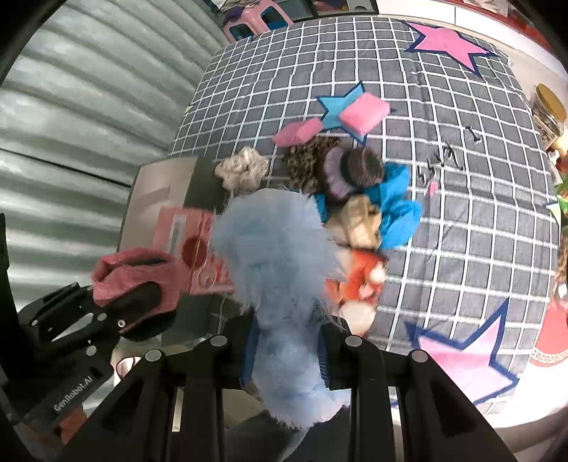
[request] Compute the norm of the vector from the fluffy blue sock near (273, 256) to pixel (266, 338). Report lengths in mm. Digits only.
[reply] 40
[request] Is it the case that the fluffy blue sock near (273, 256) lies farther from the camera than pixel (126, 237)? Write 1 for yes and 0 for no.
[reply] 0
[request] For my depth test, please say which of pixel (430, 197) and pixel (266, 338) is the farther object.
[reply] pixel (430, 197)
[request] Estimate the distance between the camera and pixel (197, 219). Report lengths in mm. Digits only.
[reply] 184
